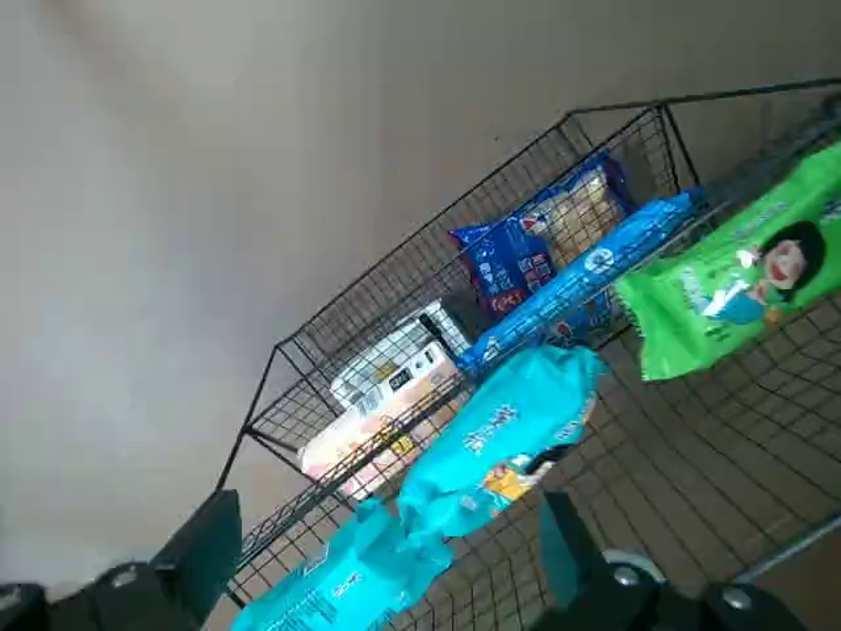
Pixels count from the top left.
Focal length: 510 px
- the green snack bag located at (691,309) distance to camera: 8.4 inches.
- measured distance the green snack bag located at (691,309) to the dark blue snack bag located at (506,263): 13.1 inches.
